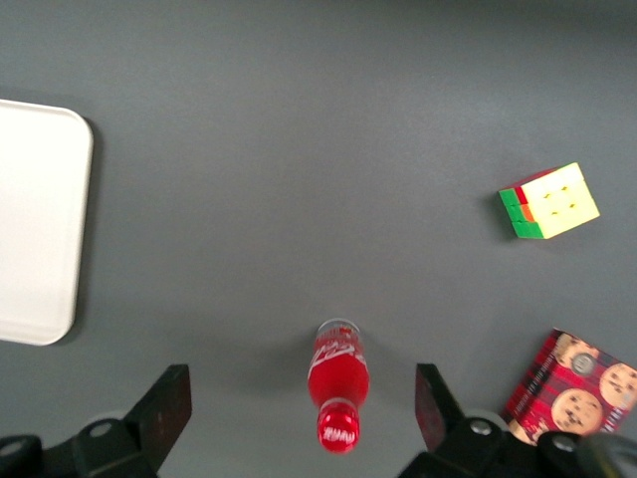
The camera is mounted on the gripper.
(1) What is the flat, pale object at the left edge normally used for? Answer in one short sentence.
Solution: It looks like a tray, which is normally used for holding or carrying things.
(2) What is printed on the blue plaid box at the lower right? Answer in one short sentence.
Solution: The plaid box is red and black, not blue, and it has round smiling faces printed on it.
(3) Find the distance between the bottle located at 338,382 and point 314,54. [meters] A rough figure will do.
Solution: 0.34
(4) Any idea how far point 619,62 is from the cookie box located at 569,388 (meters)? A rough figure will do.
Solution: 0.35
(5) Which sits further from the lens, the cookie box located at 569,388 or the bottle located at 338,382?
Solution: cookie box
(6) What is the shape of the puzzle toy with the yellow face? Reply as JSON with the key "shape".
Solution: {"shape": "cube"}
